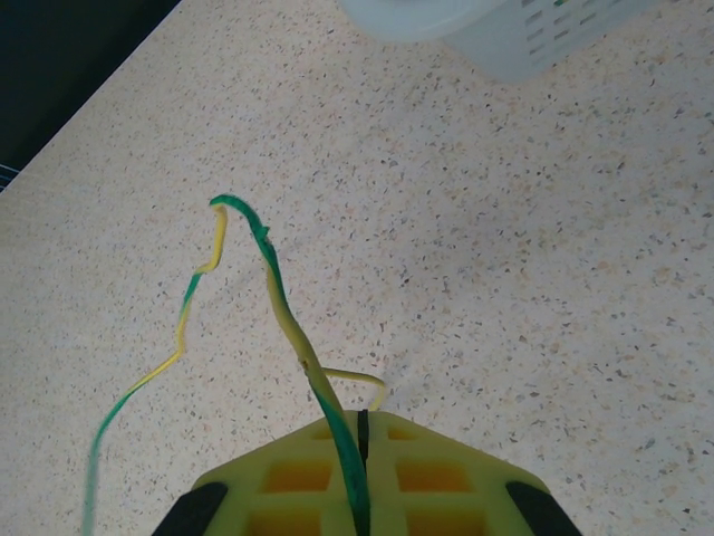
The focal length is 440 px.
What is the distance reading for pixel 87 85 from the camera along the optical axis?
47.1 cm

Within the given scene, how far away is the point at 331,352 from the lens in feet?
0.813

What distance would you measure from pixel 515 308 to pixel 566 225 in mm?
44

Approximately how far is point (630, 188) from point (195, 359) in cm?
27.6

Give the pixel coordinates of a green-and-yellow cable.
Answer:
(275, 279)

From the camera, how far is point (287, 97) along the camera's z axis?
0.305 metres

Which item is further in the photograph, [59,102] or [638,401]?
[59,102]

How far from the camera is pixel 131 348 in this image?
0.342 m

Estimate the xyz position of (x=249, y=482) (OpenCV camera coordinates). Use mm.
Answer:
(-16, 31, 64)

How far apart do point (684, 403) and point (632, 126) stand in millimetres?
117

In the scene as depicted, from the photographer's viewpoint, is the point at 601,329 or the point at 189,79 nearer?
the point at 601,329

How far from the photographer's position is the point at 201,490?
0.062 metres

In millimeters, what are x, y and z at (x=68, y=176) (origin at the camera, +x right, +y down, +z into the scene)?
(-300, -99, 448)

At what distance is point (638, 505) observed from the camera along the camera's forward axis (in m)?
0.165

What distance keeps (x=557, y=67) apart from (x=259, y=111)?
0.200 metres

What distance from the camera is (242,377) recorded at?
27.8cm

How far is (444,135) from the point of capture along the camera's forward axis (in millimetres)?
237

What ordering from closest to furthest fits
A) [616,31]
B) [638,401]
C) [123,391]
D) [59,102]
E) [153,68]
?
[638,401] < [616,31] < [123,391] < [153,68] < [59,102]
